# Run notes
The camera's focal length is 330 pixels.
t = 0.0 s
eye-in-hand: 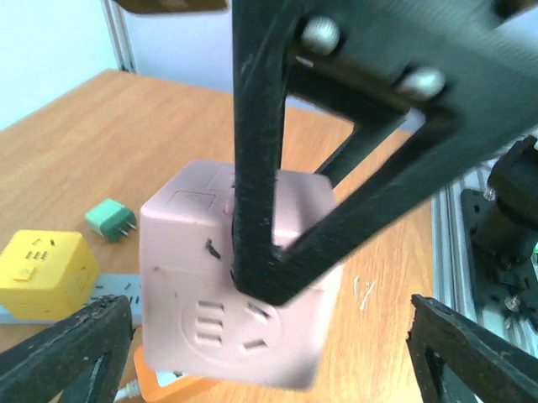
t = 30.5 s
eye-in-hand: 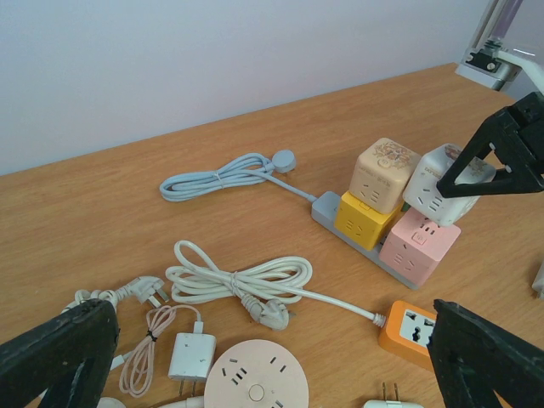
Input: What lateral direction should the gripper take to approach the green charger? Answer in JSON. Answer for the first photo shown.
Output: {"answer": "left"}
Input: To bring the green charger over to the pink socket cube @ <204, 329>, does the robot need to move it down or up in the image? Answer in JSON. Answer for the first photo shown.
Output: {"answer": "down"}
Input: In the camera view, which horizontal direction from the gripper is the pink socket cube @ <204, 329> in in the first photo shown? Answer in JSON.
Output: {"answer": "left"}
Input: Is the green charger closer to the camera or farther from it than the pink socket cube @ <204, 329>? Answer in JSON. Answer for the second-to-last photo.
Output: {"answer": "farther"}
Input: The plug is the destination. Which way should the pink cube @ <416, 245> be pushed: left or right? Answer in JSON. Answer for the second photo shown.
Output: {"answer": "left"}
